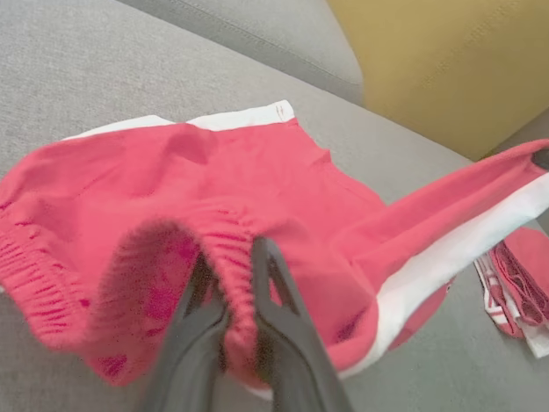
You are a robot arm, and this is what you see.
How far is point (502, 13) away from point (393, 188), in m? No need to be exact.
That's roughly 0.45 meters.
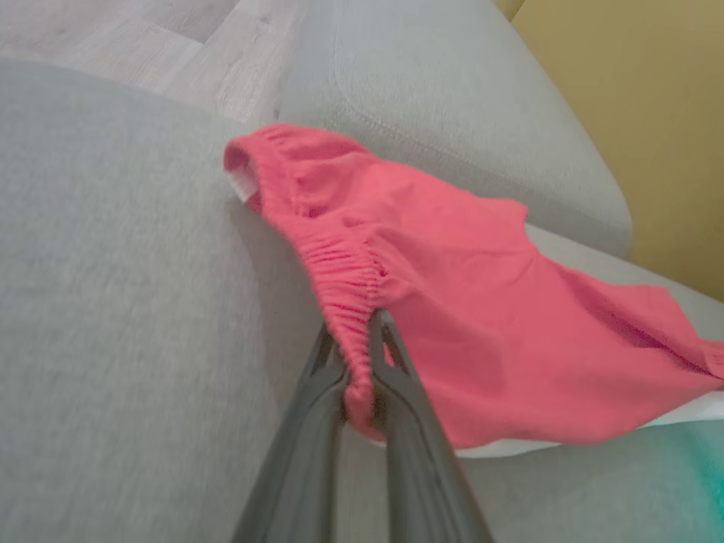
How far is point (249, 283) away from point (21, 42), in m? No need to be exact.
That's roughly 0.99 meters.
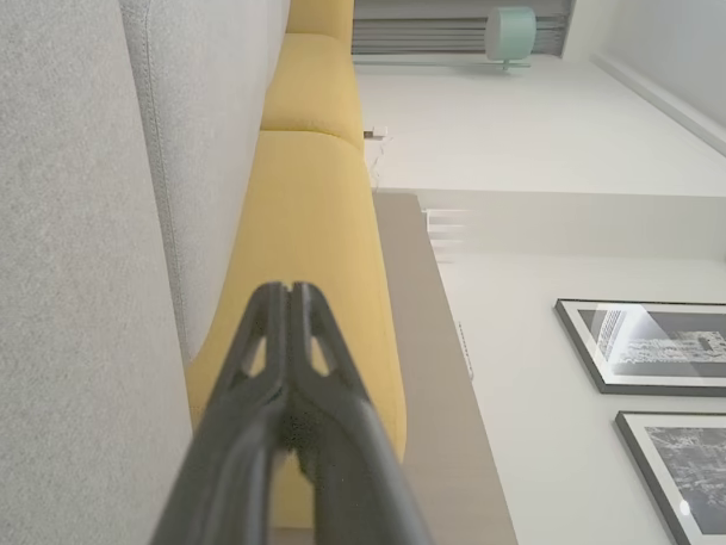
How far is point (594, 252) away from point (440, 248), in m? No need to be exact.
That's roughly 0.60 meters.
